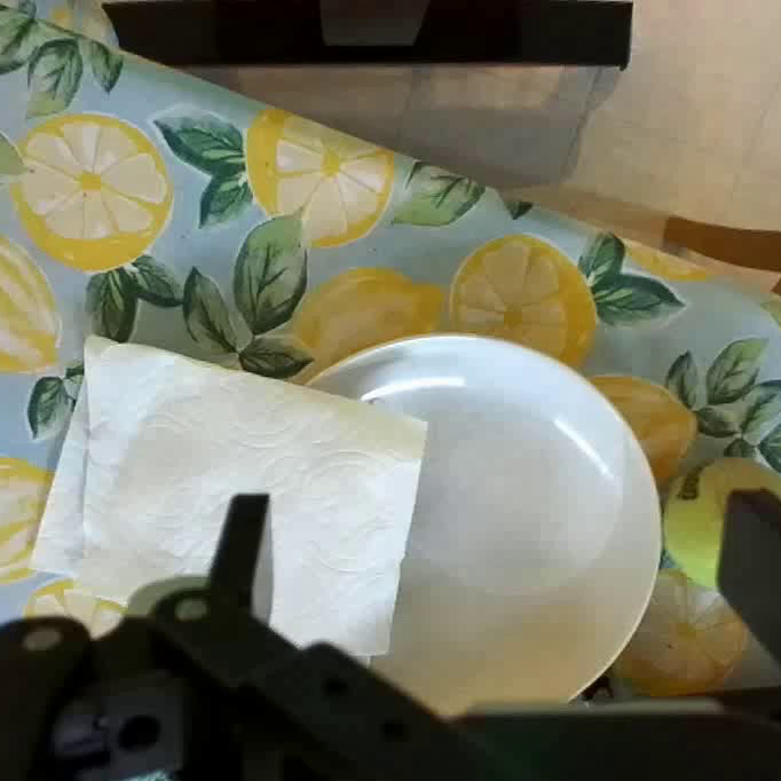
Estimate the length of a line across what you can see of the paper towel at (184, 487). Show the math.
Real size ~ 18.0 cm
Endpoints: (61, 456), (404, 543)
Size in pixels = sqrt((404 - 61)**2 + (543 - 456)**2) = 354 px
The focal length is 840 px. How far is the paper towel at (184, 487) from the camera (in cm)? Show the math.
Depth = focal length * real size / size in pixels = 840 * 18.0 / 354 = 42.7 cm
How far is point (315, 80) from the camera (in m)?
1.137
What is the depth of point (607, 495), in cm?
42.5
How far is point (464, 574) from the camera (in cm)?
45.2
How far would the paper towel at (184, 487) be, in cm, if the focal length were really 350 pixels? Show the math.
Depth = focal length * real size / size in pixels = 350 * 18.0 / 354 = 17.8 cm
